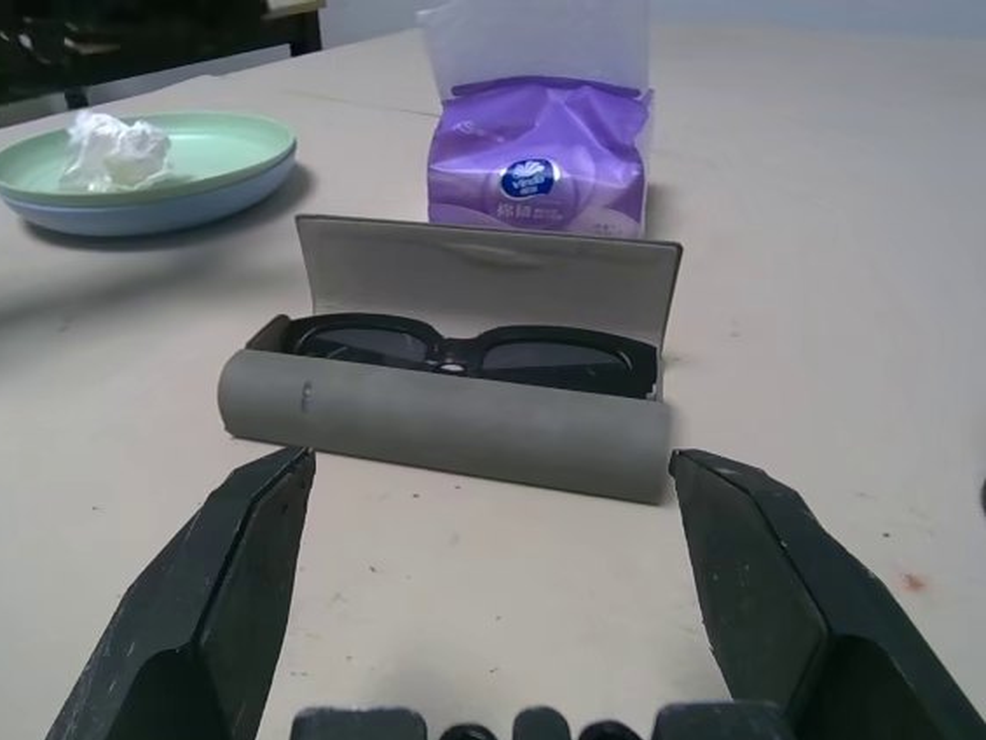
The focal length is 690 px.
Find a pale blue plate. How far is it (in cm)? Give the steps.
Location: (189, 210)
Opposite edges: (25, 219), (276, 187)
Size in the image = √((276 − 25)² + (219 − 187)²) = 253 px
Actual size ≈ 14.2 cm
Distance from the camera = focal length × actual size / size in the image = 690 × 14.2 / 253 = 38.7 cm
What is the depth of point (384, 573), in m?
0.193
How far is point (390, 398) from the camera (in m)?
0.221
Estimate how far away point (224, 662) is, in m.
0.082
